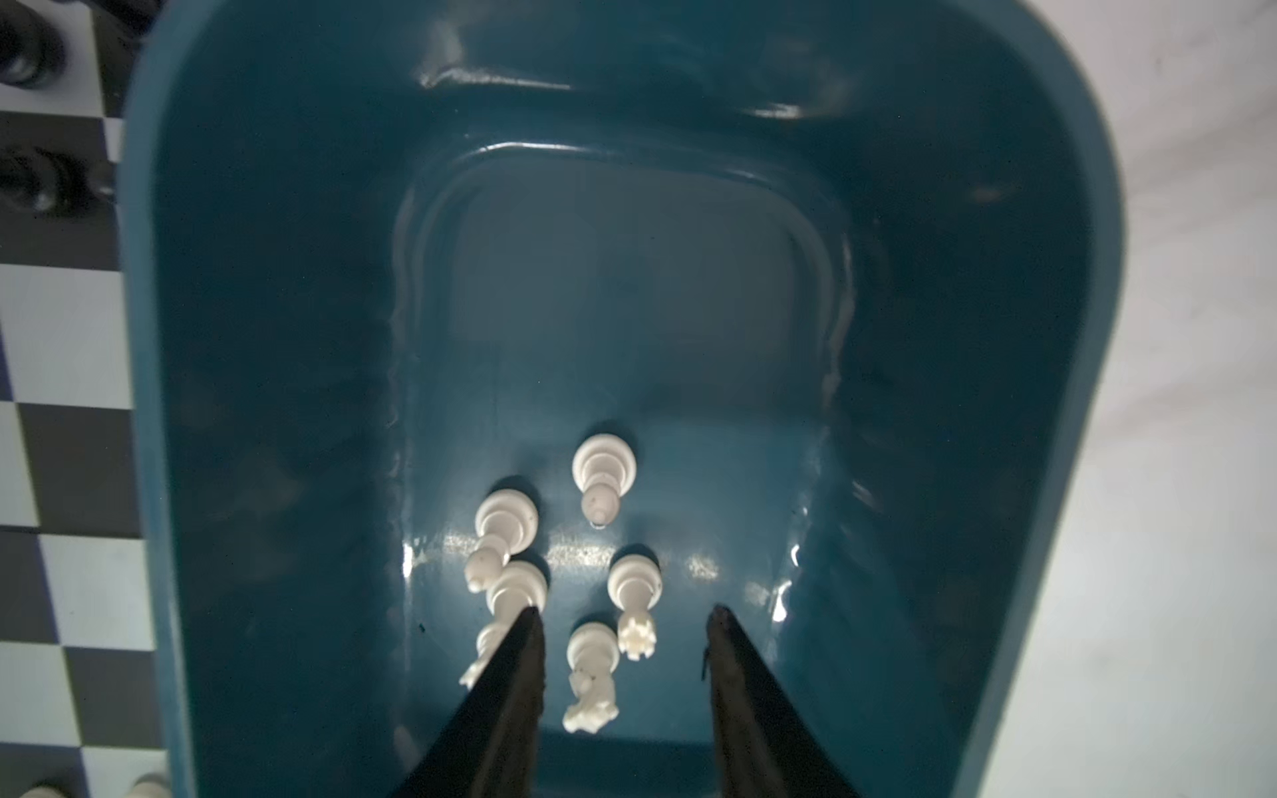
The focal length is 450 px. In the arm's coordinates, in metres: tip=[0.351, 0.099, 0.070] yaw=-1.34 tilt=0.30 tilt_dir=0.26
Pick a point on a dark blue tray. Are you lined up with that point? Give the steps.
Dark blue tray: at (277, 346)
Going straight down, the gripper lands at: (618, 512)
Error right in the image ≈ -0.074 m
Error up in the image ≈ 0.055 m
Image right, in the arm's axes = (cos(yaw), sin(yaw)) = (cos(-1.34), sin(-1.34)) = (0.229, -0.973)
Image up, in the arm's axes = (-sin(yaw), cos(yaw)) = (0.973, 0.229)
Move = error right × image right + error up × image up = -0.074 × (0.229, -0.973) + 0.055 × (0.973, 0.229) = (0.037, 0.085) m
New position = tip + move = (0.351, 0.099) + (0.037, 0.085) = (0.388, 0.184) m
Distance to move = √(0.037² + 0.085²) = 0.093 m
Lined up (within 0.02 m)? 0.093 ≥ 0.02, so no
